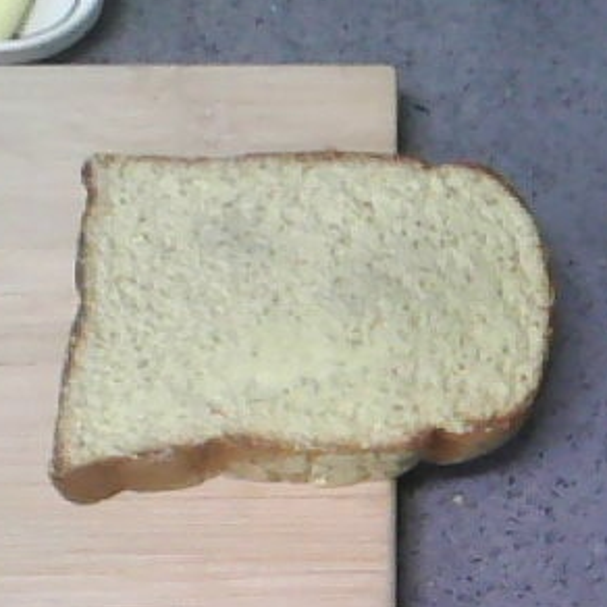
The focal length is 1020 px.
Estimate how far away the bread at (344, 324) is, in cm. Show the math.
True size ≈ 13.9 cm
Edges: (73, 328), (547, 322)
Apparent size = √((547 - 73)² + (328 - 322)²) = 474 px
Distance = focal length · true size / apparent size = 1020 · 13.9 / 474 = 29.9 cm
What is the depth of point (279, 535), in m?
0.288
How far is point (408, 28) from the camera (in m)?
0.410
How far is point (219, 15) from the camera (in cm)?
41.0
